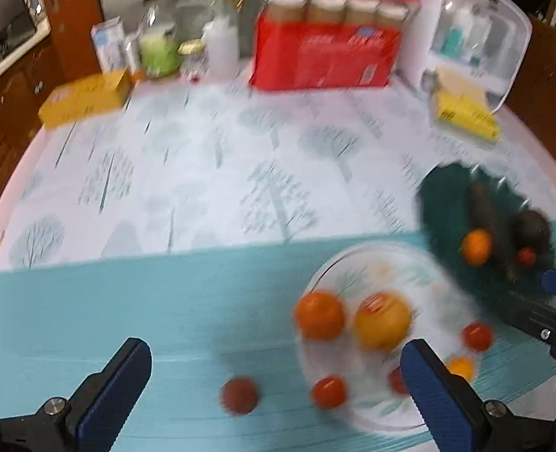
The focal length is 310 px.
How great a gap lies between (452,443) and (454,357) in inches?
9.53

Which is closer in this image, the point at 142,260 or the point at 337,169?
the point at 142,260

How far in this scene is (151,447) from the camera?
193 mm

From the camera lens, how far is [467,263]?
0.307m

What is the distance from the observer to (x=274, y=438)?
0.679 feet

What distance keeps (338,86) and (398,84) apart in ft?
0.544

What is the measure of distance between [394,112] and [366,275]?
1.167ft

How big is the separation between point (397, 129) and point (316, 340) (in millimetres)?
383

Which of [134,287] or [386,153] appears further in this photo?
[386,153]

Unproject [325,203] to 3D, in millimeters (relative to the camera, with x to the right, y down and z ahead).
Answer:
(56, -27, 362)

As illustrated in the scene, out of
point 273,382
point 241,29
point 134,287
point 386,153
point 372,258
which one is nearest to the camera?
point 273,382

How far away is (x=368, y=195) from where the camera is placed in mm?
375

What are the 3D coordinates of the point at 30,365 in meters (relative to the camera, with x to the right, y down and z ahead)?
(-0.259, 0.138, 0.218)

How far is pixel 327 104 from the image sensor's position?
1.659 ft

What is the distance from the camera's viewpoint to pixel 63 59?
0.523 metres

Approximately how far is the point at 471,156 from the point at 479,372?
37.2 centimetres

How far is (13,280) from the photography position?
27.4 cm

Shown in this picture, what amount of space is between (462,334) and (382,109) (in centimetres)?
41.4

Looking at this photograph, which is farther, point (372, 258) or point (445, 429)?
point (372, 258)

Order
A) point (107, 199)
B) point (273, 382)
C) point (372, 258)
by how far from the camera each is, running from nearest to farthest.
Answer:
point (273, 382), point (372, 258), point (107, 199)

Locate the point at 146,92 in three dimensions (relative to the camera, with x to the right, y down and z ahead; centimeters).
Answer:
(-25.7, -27.1, 53.0)

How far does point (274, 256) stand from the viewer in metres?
0.314

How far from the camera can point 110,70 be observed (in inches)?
20.80
